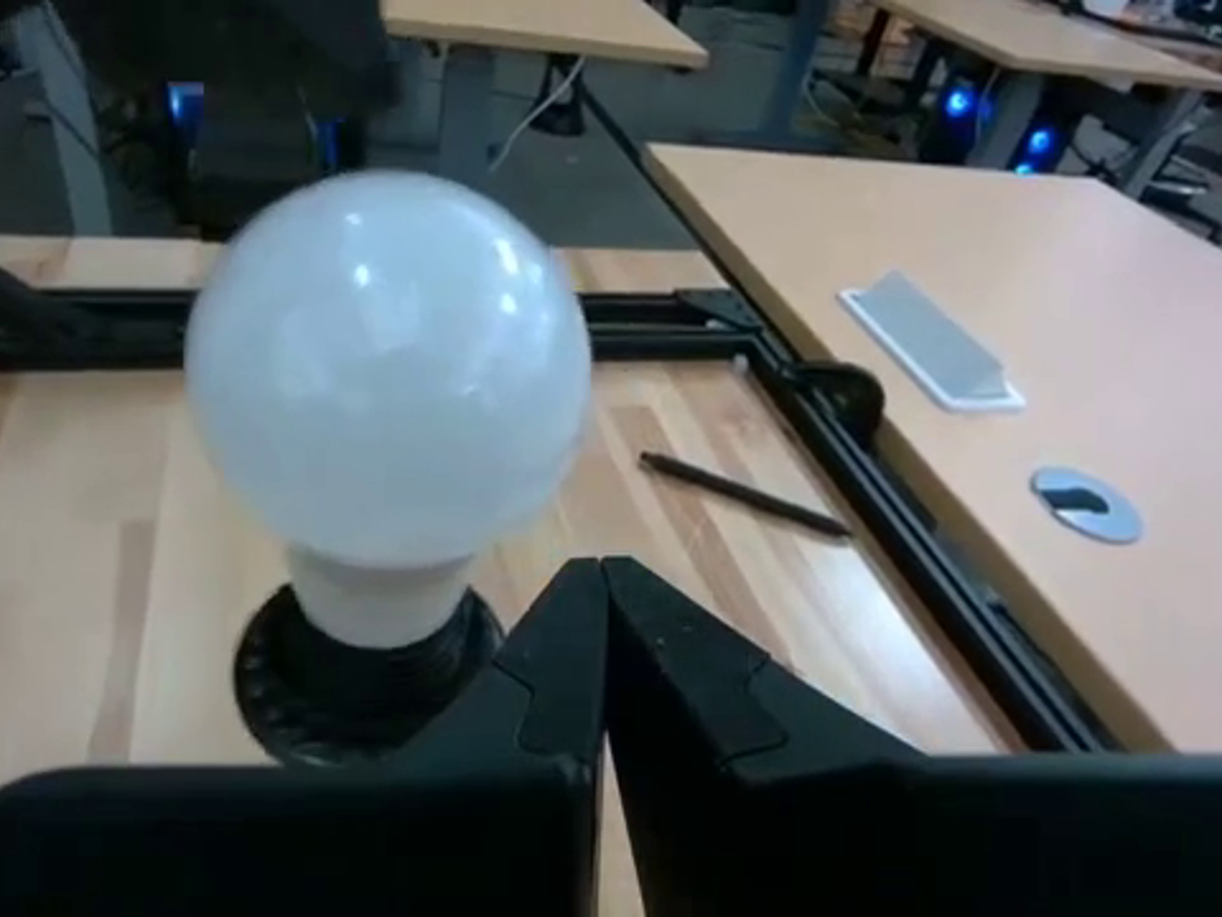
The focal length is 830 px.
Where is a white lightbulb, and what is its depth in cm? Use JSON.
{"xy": [388, 340], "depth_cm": 10.1}
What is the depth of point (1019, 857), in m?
0.035
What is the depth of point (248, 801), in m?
0.034
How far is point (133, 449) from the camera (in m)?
0.476
